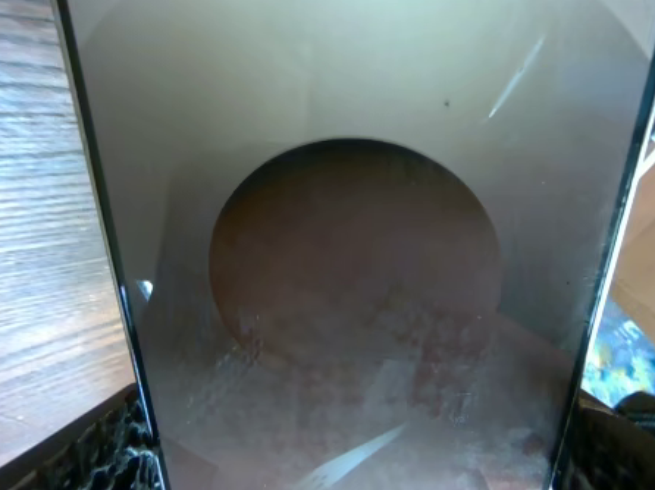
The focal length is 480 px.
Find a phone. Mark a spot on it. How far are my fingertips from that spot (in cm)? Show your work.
Where the fingertips would meet: at (356, 407), depth: about 9.5 cm
Phone: at (364, 134), depth: about 6.6 cm
Ahead = object depth - fingertip depth = 6.6 - 9.5 = -2.9 cm
Right of the fingertips: about 0.1 cm
Down from the fingertips: about -4.8 cm
Total distance = sqrt(ahead^2 + right^2 + down^2) = sqrt((-2.9)^2 + 0.1^2 + (-4.8)^2) = 5.6 cm
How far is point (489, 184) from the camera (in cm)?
6.8
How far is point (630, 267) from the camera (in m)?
0.844
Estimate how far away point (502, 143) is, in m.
0.066
